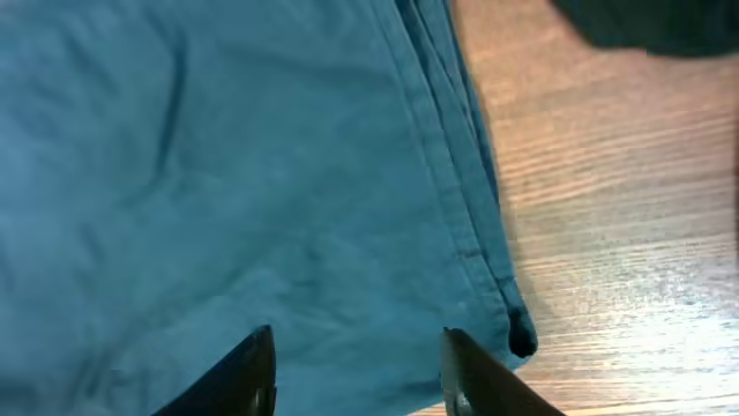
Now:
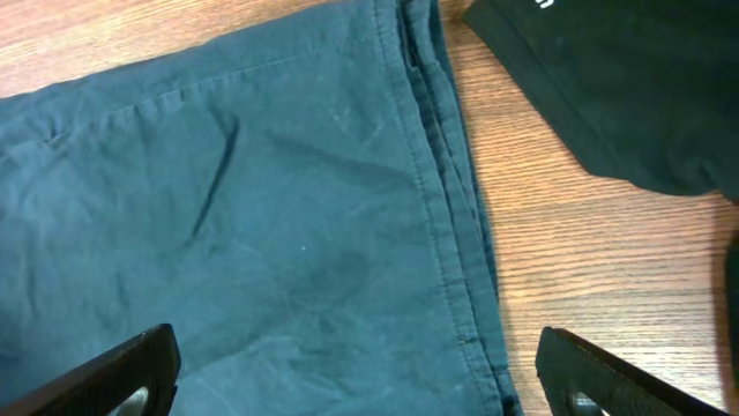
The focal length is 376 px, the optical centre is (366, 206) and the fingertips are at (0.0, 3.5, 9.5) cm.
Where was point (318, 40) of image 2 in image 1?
out of view
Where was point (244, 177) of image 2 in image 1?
[202, 98]
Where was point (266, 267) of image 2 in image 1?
[241, 197]
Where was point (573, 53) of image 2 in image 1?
out of view
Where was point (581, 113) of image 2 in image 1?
out of view
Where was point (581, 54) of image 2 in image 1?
out of view
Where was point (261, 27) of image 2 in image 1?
out of view
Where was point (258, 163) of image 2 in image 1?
[215, 80]
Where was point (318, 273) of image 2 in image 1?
[298, 196]
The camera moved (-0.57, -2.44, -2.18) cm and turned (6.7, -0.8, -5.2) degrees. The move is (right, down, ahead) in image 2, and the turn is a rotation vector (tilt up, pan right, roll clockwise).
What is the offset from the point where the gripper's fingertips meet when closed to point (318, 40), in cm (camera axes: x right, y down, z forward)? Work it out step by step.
Match in image 1: out of view, so can't triangulate
Depth by eye ≈ 21.8 cm
Right of the camera = (x − centre x) × depth ÷ focal length = (318 − 366) × 21.8 ÷ 376 = -2.8 cm
Down from the camera = (y − centre y) × depth ÷ focal length = (40 − 206) × 21.8 ÷ 376 = -9.6 cm
From the fingertips = (right, down, depth) − fingertips = (-2.8, -9.6, 21.8) − (0.0, 3.5, 9.5) = (-2.8, -13.1, 12.3) cm
Is that point where the fingertips would close? no
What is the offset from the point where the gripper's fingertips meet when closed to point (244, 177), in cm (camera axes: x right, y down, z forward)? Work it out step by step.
Match in image 1: (202, 98)
Lens distortion: small
With the camera's turn undone = (202, 98) rotated by (-6.7, 0.8, 5.2) degrees = (221, 131)
Shift in y = 131 − 177 = -46 px
Pixels from centre = 131 − 206 = -75 px
Depth = (focal length × move down − pixels from centre × move ahead) ÷ shift = (376 × (-2.44) − (-75) × (-2.18)) ÷ (-46) = (-917.44 − 163.5) ÷ (-46) = -1080.94 ÷ (-46) = 23.5 cm
Right of the camera = (x − centre x) × depth ÷ focal length = (244 − 366) × 23.5 ÷ 376 = -7.6 cm
Down from the camera = (y − centre y) × depth ÷ focal length = (177 − 206) × 23.5 ÷ 376 = -1.8 cm
From the fingertips = (right, down, depth) − fingertips = (-7.6, -1.8, 23.5) − (0.0, 3.5, 9.5) = (-7.6, -5.3, 14.0) cm
Is that point where the fingertips would close? no
